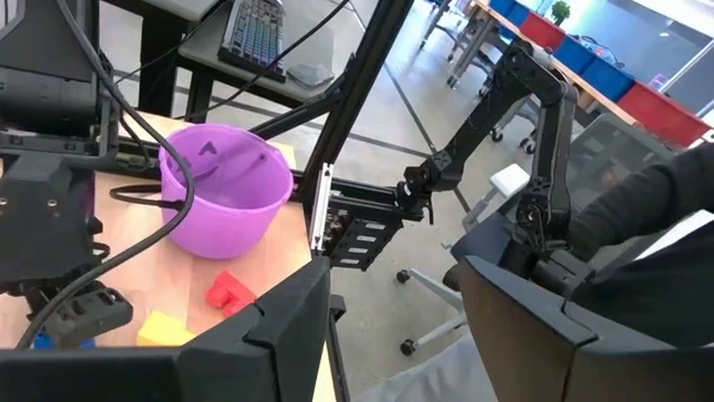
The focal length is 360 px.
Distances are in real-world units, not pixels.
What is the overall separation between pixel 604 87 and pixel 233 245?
3.33 metres

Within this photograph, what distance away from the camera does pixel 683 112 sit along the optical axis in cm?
250.5

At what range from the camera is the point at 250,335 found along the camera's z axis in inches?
2.39

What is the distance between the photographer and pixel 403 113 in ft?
11.39

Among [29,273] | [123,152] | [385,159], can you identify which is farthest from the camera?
[385,159]

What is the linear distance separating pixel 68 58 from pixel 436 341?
169.0cm

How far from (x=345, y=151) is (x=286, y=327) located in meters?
2.53

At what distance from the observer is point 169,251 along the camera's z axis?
50.6 cm

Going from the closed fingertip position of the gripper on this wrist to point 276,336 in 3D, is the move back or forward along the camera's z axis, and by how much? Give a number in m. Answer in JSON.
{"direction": "back", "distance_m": 0.048}

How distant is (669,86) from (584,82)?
2.23 meters

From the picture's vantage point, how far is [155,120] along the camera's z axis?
679 mm

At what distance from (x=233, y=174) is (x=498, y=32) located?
186.21 inches

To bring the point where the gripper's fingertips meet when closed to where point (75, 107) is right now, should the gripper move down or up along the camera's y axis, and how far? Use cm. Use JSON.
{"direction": "up", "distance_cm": 9.4}

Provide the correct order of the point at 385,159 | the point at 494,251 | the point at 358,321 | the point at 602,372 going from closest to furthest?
the point at 602,372, the point at 494,251, the point at 358,321, the point at 385,159

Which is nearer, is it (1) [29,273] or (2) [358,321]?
(1) [29,273]

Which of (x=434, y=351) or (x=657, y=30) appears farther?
(x=657, y=30)

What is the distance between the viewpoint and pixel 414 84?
4.15 meters

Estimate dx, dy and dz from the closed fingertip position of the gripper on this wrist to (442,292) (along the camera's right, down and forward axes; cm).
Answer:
(38.8, 40.1, 163.2)

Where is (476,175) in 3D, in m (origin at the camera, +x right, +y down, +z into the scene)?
(1.019, -0.251, 3.146)

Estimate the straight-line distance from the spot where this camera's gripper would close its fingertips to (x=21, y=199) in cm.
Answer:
26.3

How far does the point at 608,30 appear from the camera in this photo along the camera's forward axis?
4.54 meters

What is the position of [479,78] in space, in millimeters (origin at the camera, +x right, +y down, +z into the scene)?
(1648, -1740, 4974)

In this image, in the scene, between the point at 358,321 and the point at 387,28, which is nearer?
the point at 387,28

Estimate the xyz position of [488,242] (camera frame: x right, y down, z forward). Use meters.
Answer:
(0.495, 0.147, 1.393)

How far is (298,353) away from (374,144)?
2.79 meters

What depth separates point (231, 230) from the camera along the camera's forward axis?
0.47 m

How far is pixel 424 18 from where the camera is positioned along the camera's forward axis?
17.871ft
